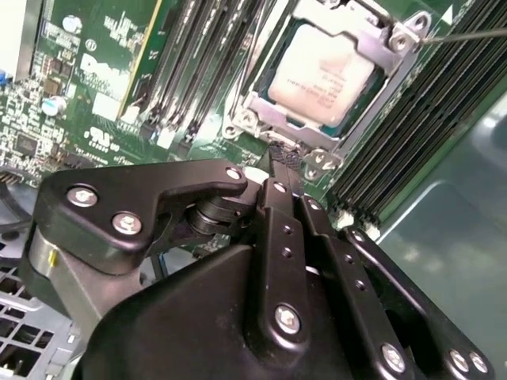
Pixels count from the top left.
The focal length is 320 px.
What's the minimum gripper opening that fits around the chip seen at (319, 81)? -> about 44 millimeters
How far is the chip seen at (319, 81) away from the green circuit board seen at (93, 66)? -> about 117 millimeters
What depth does the camera see the green circuit board seen at (93, 66) at? -> about 163 millimeters
